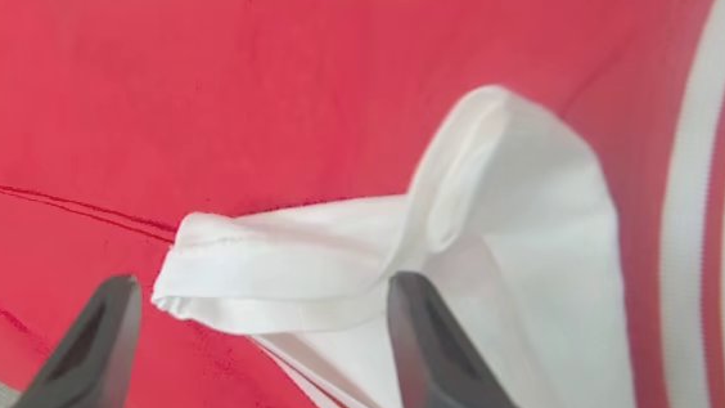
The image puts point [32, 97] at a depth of 263 mm.
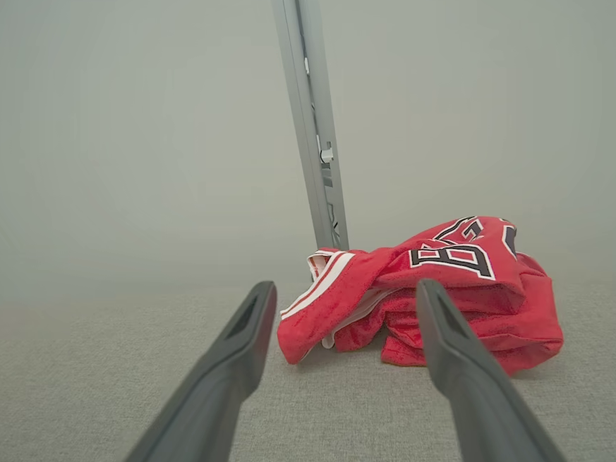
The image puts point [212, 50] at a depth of 622 mm.
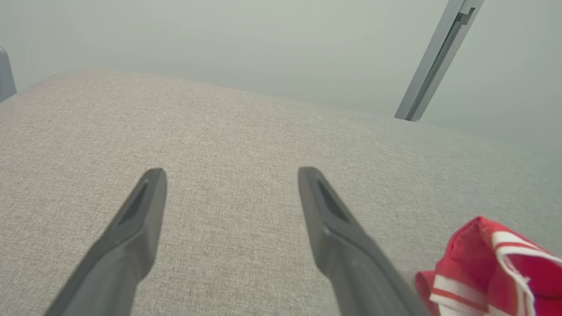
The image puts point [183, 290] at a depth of 209 mm.
